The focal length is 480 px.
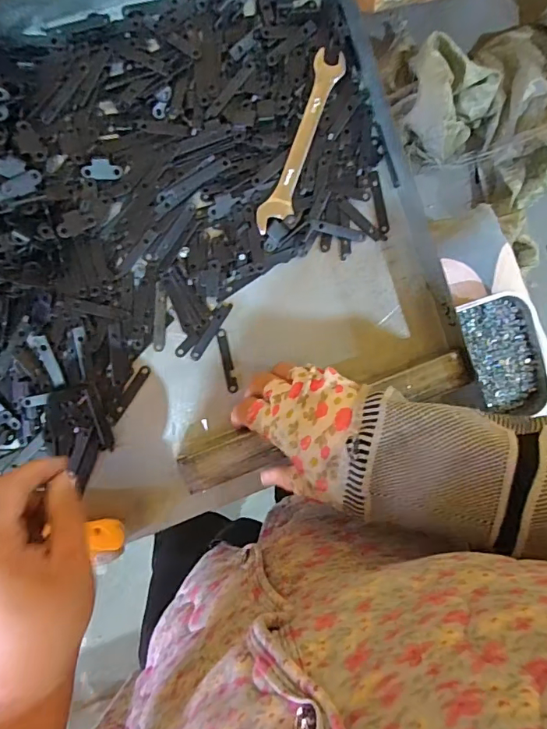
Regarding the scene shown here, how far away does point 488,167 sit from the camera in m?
1.196

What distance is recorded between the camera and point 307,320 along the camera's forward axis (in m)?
0.395

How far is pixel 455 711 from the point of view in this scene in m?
0.163

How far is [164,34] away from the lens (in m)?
0.363

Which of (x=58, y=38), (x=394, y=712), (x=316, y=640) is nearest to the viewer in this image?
(x=394, y=712)

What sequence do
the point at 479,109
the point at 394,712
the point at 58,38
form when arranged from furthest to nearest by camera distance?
the point at 479,109 → the point at 58,38 → the point at 394,712

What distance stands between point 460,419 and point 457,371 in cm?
9.4

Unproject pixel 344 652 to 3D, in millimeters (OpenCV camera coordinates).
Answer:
(31, 126, 209)

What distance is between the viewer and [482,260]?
672mm

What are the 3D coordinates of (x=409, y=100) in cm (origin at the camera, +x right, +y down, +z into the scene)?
(31.7, -61.5, 111.3)

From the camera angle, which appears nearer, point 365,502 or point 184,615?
point 365,502

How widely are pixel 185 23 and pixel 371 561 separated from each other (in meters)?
0.418

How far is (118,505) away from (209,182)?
0.880 feet

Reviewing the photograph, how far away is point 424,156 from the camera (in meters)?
1.169

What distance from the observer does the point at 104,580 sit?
3.907ft

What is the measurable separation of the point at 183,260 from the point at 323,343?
131mm

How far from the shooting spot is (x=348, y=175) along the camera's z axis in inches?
15.15

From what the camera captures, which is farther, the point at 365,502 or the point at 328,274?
the point at 328,274

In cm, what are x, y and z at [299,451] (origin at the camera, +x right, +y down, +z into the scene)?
(1.7, 5.8, 31.6)

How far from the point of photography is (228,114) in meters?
0.366

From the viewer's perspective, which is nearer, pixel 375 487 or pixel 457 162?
pixel 375 487

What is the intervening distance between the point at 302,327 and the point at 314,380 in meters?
0.073

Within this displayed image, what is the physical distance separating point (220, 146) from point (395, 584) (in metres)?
0.322
